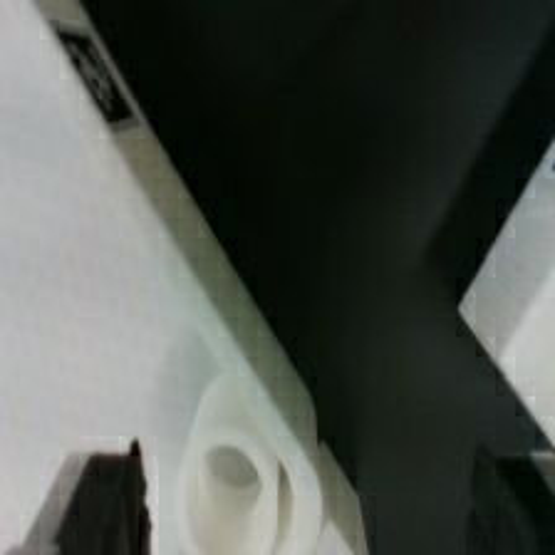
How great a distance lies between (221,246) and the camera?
14.4 cm

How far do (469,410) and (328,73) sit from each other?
0.091 m

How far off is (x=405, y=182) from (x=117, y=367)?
11.4 centimetres

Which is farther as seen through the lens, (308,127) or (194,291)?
(308,127)

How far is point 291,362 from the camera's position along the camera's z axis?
0.151m

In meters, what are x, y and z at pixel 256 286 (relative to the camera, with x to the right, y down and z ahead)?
(-0.009, 0.003, 0.146)

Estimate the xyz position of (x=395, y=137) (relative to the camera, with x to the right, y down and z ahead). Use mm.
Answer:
(40, -27, 138)

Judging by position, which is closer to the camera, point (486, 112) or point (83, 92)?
point (83, 92)

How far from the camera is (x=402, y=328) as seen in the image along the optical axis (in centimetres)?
14.8

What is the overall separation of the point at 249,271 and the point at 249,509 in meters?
0.049

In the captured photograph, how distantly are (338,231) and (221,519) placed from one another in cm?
7.1

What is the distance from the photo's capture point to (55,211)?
142mm

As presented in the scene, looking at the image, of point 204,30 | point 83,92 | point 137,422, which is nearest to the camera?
point 83,92

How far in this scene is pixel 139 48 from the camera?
134 millimetres

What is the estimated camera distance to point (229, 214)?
14.2 cm

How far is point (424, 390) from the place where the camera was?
152mm

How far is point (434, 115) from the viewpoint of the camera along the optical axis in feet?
0.448

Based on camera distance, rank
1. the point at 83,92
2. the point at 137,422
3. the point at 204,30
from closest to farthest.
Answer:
the point at 83,92
the point at 204,30
the point at 137,422

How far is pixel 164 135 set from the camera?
0.138 metres

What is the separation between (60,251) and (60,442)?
4.4 cm

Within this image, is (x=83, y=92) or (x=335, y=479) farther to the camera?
(x=335, y=479)

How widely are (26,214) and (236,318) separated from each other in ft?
0.269

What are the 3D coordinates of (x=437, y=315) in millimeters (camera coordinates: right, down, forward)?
(59, 9, 147)
